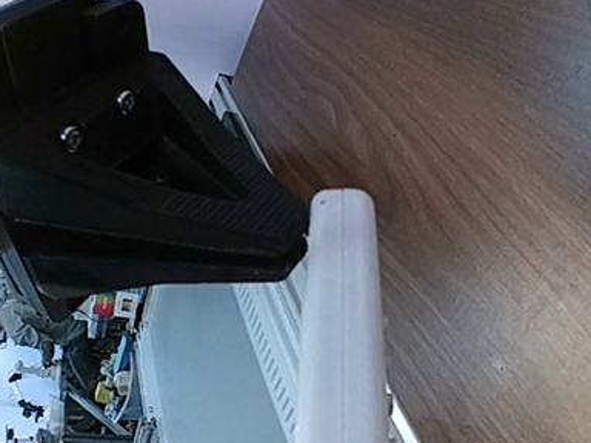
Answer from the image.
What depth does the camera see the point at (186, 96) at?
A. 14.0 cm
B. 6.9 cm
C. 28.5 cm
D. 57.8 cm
A
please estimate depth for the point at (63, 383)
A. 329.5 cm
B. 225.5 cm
A
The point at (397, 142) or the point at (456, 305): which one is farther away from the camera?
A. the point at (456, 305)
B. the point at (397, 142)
B
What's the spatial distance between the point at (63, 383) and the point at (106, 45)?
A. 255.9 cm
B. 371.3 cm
B
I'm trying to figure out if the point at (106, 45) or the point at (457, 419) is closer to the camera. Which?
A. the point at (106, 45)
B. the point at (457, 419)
A
